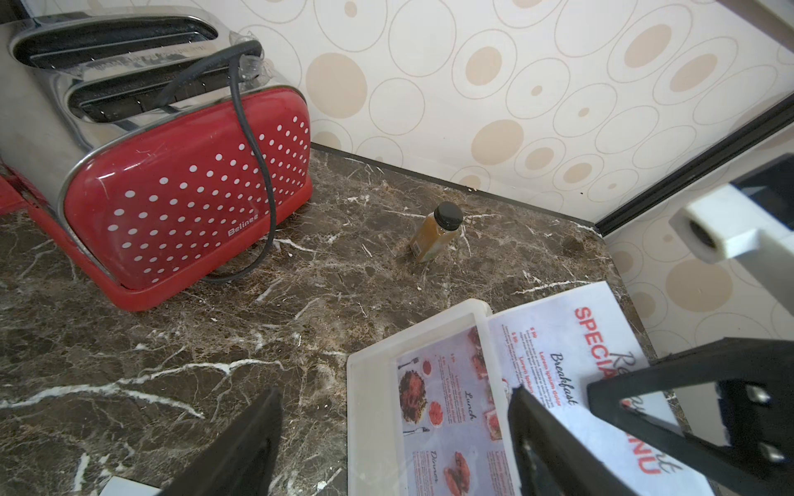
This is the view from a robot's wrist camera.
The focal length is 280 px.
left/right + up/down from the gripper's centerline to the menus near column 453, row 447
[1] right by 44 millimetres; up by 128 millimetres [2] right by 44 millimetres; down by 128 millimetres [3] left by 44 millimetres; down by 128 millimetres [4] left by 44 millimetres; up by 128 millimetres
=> [2]
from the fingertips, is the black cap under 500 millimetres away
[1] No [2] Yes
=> [2]
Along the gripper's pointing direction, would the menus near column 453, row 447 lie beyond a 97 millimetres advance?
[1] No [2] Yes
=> [1]
